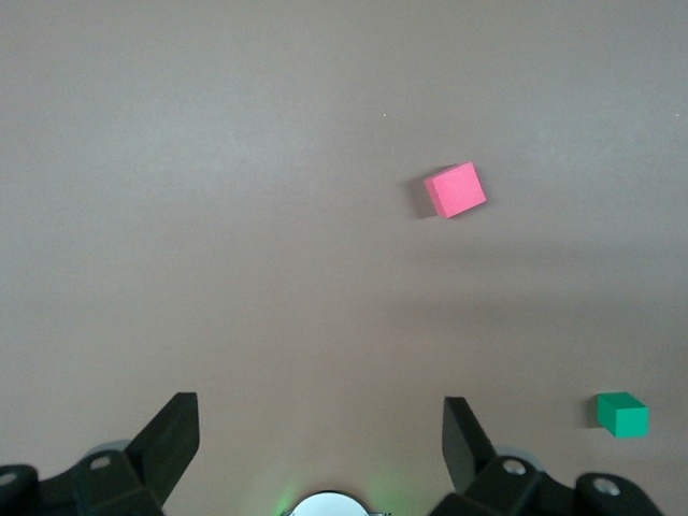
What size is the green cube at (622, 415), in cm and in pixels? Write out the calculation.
True size ≈ 6.9 cm
Endpoints: (622, 392), (622, 436)
Size in pixels = 436 − 392 = 44 px
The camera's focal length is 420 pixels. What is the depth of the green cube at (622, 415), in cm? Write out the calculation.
Depth = focal length × true size / size in pixels = 420 × 6.9 / 44 = 65.9 cm
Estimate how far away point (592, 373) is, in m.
0.683
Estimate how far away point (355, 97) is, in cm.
60.9
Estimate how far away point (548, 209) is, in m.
0.637
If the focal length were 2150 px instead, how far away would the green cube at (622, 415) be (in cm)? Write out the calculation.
Depth = focal length × true size / size in pixels = 2150 × 6.9 / 44 = 337.2 cm
